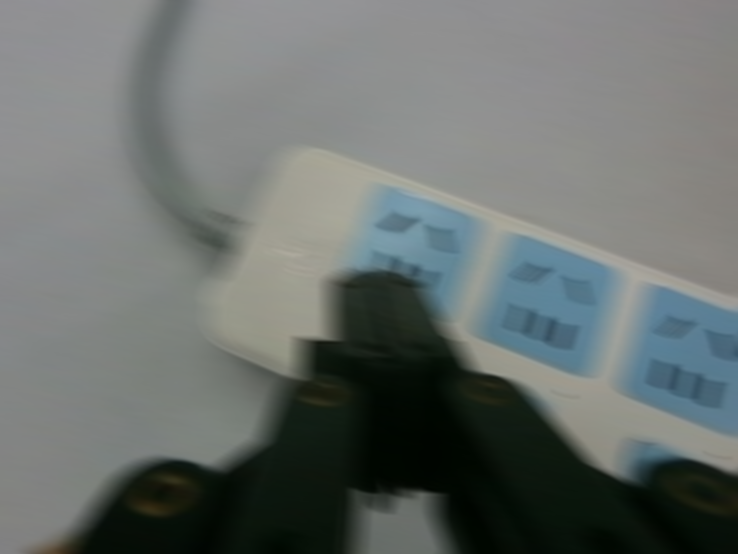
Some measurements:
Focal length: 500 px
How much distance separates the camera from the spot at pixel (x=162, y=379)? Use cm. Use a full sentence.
Along the camera's viewing axis, the spot at pixel (x=162, y=379) is 17.0cm out.
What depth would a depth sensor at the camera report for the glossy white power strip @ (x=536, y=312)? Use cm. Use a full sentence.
The glossy white power strip @ (x=536, y=312) appears at a camera distance of 15.0cm.
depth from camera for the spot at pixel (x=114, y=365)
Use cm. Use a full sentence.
From the viewpoint of this photo, the spot at pixel (x=114, y=365) is 17.1cm away.
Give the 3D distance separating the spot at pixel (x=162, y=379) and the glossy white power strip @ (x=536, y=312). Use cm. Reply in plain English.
Straight-line distance, the spot at pixel (x=162, y=379) to the glossy white power strip @ (x=536, y=312): 12.5cm.
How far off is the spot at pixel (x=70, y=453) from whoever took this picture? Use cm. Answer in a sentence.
The camera's distance to the spot at pixel (x=70, y=453) comes out to 16.3cm.
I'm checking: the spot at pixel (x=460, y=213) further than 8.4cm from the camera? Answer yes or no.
Yes.
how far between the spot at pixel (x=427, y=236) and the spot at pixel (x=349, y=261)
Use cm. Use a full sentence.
The distance separating the spot at pixel (x=427, y=236) and the spot at pixel (x=349, y=261) is roughly 2.5cm.
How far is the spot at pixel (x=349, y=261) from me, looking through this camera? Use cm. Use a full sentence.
Looking through the camera, the spot at pixel (x=349, y=261) is about 15.3cm away.
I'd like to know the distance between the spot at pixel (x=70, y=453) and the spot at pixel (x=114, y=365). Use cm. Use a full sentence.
In the real scene, the spot at pixel (x=70, y=453) and the spot at pixel (x=114, y=365) are separated by 3.2cm, point to point.
